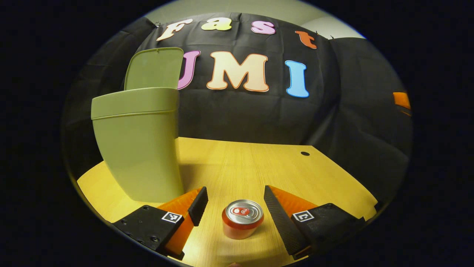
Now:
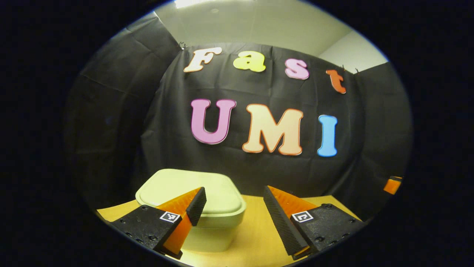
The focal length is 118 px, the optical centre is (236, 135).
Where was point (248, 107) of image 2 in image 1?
[212, 54]
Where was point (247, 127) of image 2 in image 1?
[211, 69]
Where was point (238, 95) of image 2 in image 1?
[203, 47]
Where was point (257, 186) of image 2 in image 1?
[227, 128]
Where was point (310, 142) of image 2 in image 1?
[277, 82]
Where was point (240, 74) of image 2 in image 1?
[207, 33]
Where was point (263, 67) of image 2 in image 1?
[229, 27]
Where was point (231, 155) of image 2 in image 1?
[197, 96]
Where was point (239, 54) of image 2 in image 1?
[207, 20]
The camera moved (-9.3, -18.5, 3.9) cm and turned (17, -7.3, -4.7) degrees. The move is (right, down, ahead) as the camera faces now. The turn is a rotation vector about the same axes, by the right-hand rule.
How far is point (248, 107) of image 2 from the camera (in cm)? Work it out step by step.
Match in image 1: (212, 54)
Lens distortion: too large to triangulate
Depth ≈ 63.5 cm
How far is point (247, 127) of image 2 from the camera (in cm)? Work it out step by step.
Match in image 1: (211, 69)
Lens distortion: too large to triangulate
Depth ≈ 63.4 cm
